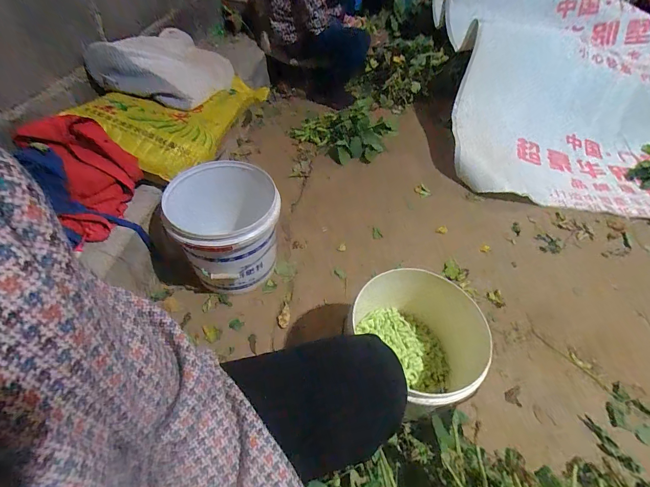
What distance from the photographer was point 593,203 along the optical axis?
113.3cm

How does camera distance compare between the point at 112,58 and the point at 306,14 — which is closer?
the point at 112,58

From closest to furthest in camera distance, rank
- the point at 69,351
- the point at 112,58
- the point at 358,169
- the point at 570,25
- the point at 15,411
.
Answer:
the point at 15,411, the point at 69,351, the point at 112,58, the point at 358,169, the point at 570,25

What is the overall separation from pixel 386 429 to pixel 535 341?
44.9 centimetres

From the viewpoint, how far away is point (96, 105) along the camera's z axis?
30.72 inches

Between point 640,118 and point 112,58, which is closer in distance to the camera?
point 112,58

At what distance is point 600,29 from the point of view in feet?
4.84

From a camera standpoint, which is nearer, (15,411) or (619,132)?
(15,411)

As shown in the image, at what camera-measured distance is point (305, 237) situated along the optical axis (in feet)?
3.21

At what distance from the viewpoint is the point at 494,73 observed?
133.3 centimetres

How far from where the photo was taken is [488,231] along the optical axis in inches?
40.87

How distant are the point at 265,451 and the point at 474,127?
130.2cm

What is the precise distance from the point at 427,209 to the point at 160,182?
798mm

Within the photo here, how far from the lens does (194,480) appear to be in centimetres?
28.2

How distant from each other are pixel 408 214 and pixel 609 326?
59.9 centimetres

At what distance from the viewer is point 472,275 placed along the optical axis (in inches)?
36.22

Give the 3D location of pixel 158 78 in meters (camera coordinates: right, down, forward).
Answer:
(-0.420, -0.417, 0.818)

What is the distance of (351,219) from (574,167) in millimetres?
937

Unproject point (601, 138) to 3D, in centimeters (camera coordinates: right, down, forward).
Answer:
(114.0, -43.4, 133.7)

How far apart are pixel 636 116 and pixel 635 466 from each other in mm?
1380

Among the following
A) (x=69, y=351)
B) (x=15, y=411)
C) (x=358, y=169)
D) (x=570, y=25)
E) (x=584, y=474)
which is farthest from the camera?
(x=570, y=25)

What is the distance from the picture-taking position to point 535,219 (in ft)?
3.49

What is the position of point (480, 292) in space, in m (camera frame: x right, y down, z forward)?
(0.425, 0.135, 0.887)
